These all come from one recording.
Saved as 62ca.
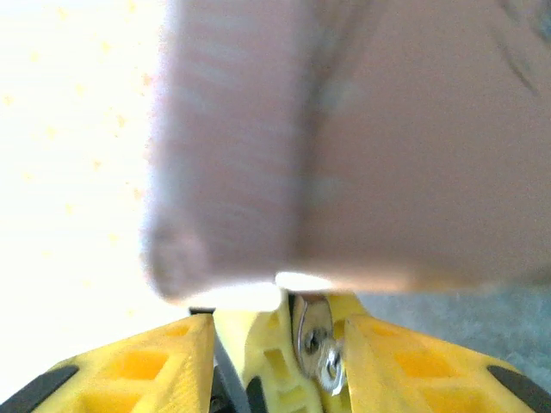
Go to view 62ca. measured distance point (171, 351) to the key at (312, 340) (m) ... 0.057
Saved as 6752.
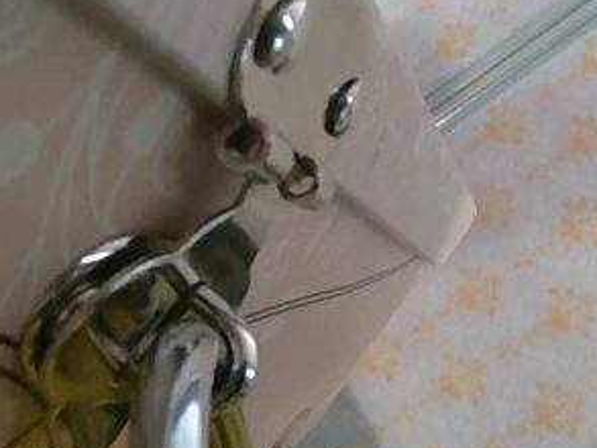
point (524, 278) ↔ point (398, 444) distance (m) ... 0.210
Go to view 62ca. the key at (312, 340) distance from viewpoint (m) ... 0.113
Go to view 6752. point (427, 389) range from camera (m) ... 0.812
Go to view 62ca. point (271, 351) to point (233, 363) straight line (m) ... 0.013
